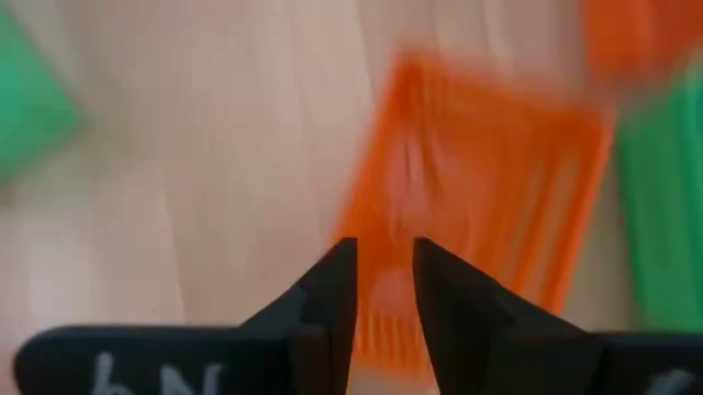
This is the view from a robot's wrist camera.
**Question:** If the robot kept only the right half of the image, would the part of the green basket at 660,133 still be visible?
**Answer:** Yes.

**Question:** Which side edge of the image is the green basket at 660,133 close to, right or left?
**Answer:** Right.

